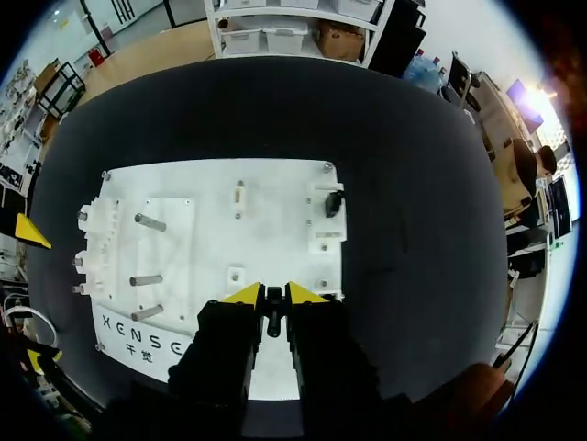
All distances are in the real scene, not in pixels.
the point at (398, 246) distance from the point at (157, 171): 27.7cm.
nearer to lens (the point at (223, 289) / the point at (157, 171)): The point at (223, 289).
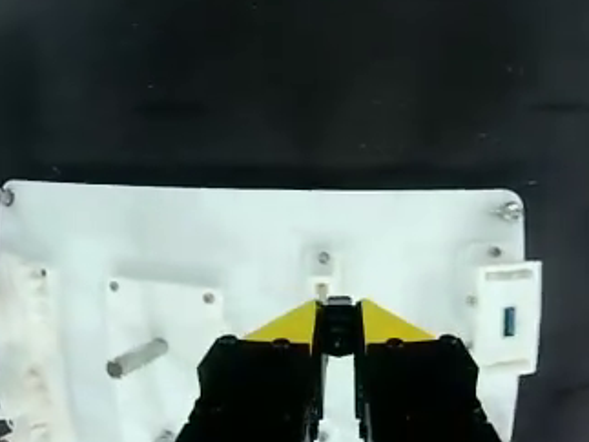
the point at (146, 31) distance from the board at (214, 236): 12.4cm.
nearer to lens (the board at (214, 236) / the USB connector at (336, 322)): The USB connector.
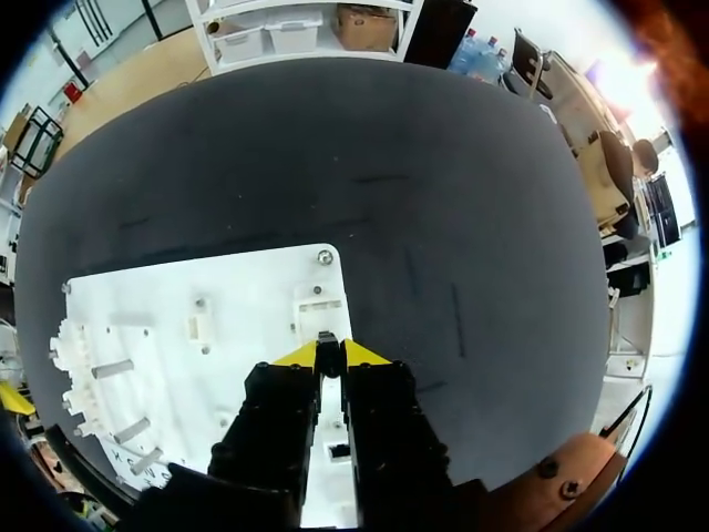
the socket block at (319, 306) distance from the point at (225, 94): 22.4cm.
nearer to lens (the point at (490, 96) / the point at (232, 236)): The point at (232, 236).
